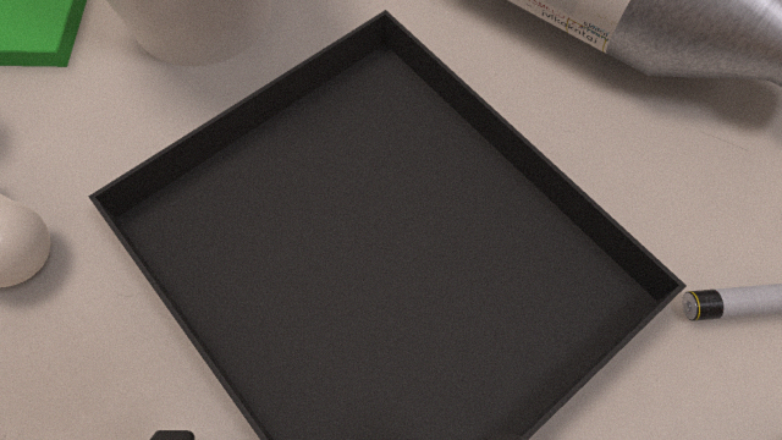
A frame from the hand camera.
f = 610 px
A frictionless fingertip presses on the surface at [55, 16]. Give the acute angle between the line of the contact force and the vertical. 0 deg
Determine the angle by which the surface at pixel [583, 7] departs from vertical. 3 deg
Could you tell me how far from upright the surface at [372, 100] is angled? 90 deg
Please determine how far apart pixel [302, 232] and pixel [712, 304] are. 5.8 inches
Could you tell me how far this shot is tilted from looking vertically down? 25 deg
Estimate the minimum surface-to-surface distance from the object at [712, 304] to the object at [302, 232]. 0.2 inches
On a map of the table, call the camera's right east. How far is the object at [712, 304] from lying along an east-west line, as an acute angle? 5 deg
